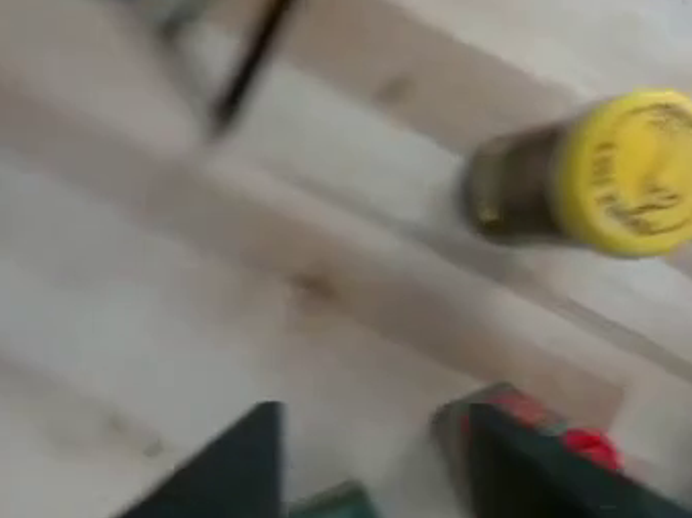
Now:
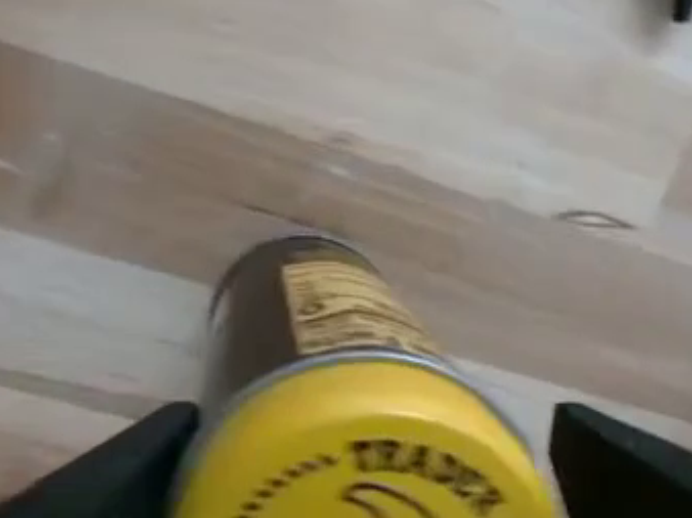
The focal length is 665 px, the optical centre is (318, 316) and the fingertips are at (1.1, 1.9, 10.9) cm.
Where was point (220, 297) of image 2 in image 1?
[473, 162]
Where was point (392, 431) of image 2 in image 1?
[671, 104]
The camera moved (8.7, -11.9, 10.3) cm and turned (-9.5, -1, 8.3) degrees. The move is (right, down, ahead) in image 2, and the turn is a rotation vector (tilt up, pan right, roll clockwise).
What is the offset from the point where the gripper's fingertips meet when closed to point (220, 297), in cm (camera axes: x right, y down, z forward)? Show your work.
In image 1: (473, 162)
Lens distortion: small
With the camera's turn undone = (473, 162) rotated by (9.5, 1, -8.3) degrees = (461, 16)
Parallax in y = 16 - 297 = -281 px
Pixels from centre = 16 - 316 = -300 px
Depth = (focal length × move down - pixels from centre × move ahead) / parallax = (665 × (-11.9) - (-300) × 10.3) / (-281) = (-7913.5 - (-3090)) / (-281) = -4823.5 / (-281) = 17.2 cm
Right of the camera = (x - centre x) × depth / focal length = (220 - 318) × 17.2 / 665 = -2.5 cm
Down from the camera = (y - centre y) × depth / focal length = (297 - 316) × 17.2 / 665 = -0.5 cm
From the fingertips = (right, down, depth) - fingertips = (-2.5, -0.5, 17.2) - (1.1, 1.9, 10.9) = (-3.6, -2.4, 6.3) cm
Would closing now pinch that exact spot? no
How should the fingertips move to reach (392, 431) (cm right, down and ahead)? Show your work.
In image 1: (671, 104)
Lens distortion: small
With the camera's turn undone = (671, 104) rotated by (9.5, 1, -8.3) degrees = (669, -84)
Parallax in y = -84 - 431 = -515 px
Pixels from centre = -84 - 316 = -400 px
Depth = (focal length × move down - pixels from centre × move ahead) / parallax = (665 × (-11.9) - (-400) × 10.3) / (-515) = (-7913.5 - (-4120)) / (-515) = -3793.5 / (-515) = 7.4 cm
Right of the camera = (x - centre x) × depth / focal length = (392 - 318) × 7.4 / 665 = 0.8 cm
Down from the camera = (y - centre y) × depth / focal length = (431 - 316) × 7.4 / 665 = 1.3 cm
From the fingertips = (right, down, depth) - fingertips = (0.8, 1.3, 7.4) - (1.1, 1.9, 10.9) = (-0.3, -0.6, -3.5) cm
Would closing now pinch that exact spot? maybe
